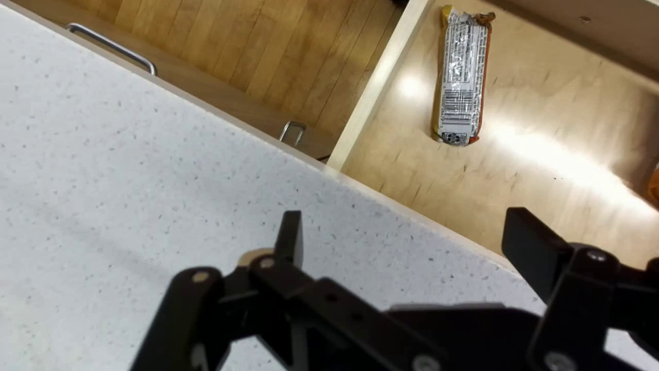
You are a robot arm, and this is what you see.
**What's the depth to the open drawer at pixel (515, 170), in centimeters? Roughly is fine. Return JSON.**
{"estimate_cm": 37}

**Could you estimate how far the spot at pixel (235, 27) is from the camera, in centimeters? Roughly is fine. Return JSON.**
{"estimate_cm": 109}

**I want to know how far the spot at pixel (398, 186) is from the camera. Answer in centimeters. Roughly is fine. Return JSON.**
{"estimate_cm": 38}

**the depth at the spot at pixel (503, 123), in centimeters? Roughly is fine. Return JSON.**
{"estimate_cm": 36}

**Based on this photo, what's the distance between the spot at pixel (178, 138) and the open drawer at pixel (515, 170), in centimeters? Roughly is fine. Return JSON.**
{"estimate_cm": 30}

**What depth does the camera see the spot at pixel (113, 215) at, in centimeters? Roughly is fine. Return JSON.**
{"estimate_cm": 26}

